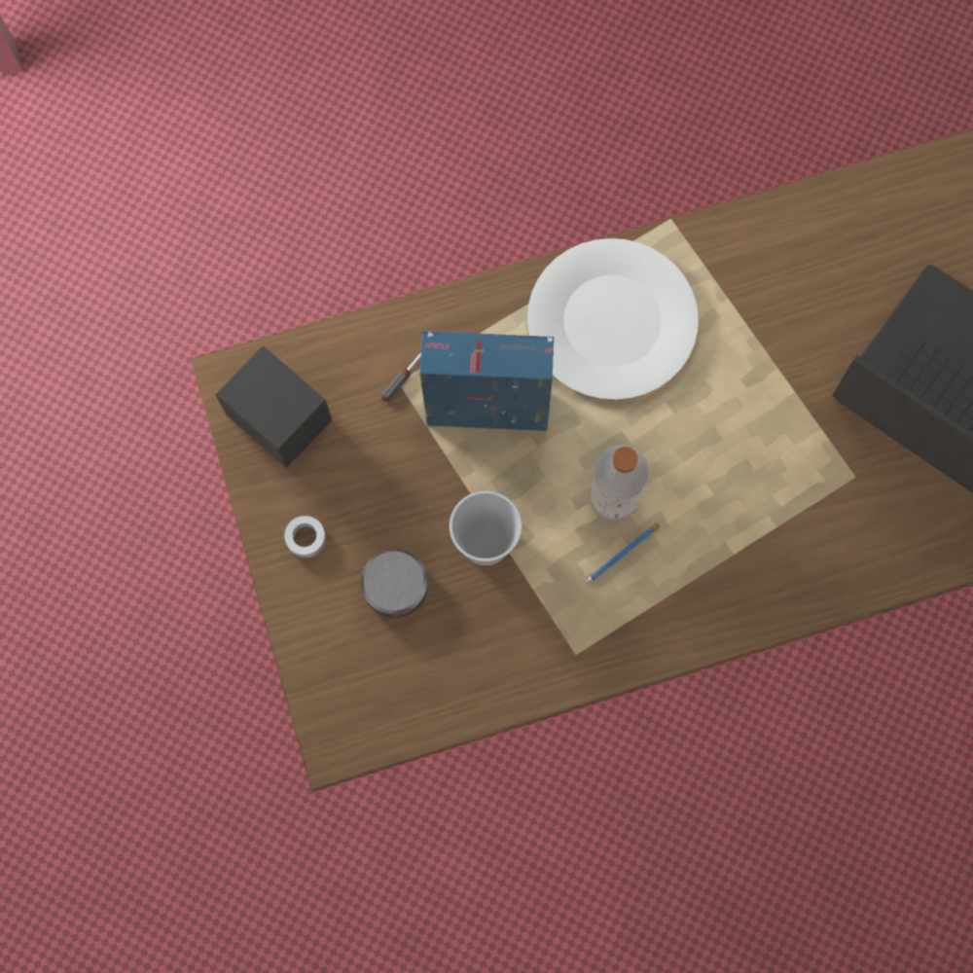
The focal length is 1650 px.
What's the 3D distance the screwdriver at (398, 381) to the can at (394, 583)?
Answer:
0.28 meters
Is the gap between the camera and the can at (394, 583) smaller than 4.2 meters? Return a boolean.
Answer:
true
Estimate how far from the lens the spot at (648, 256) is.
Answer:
2.24 meters
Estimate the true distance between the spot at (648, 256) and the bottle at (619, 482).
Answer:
0.38 meters
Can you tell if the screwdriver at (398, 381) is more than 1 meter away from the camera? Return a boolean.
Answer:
true
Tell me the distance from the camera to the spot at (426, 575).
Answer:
2.11 meters
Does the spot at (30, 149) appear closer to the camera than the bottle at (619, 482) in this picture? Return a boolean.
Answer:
false
